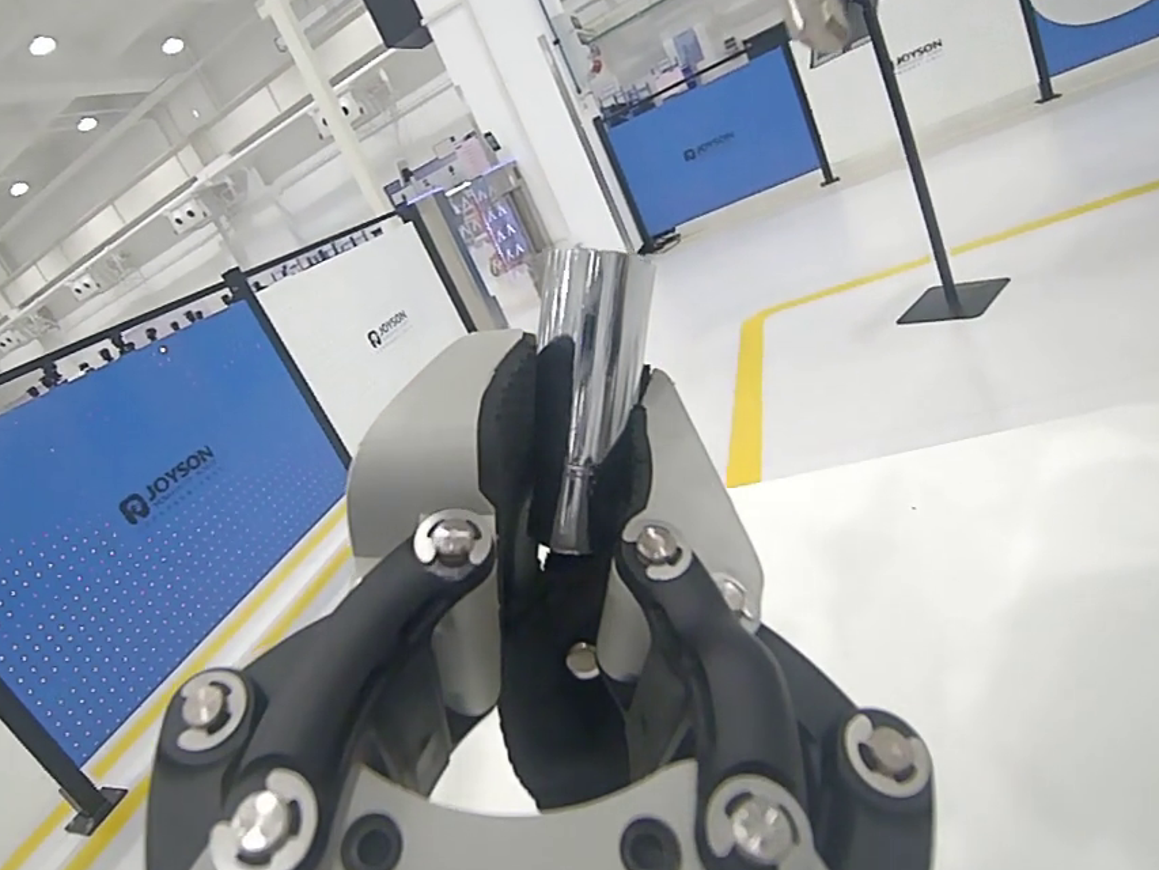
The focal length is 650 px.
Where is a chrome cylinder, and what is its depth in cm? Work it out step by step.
Location: (591, 332)
Edges: (572, 552), (599, 251)
Size in the image = √((599 - 572)² + (552 - 251)²) = 302 px
Actual size ≈ 4.8 cm
Depth = focal length · actual size / size in the image = 650 · 4.8 / 302 = 10.3 cm
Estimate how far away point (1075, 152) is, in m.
2.965
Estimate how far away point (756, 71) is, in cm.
460.9
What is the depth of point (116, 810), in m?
1.727
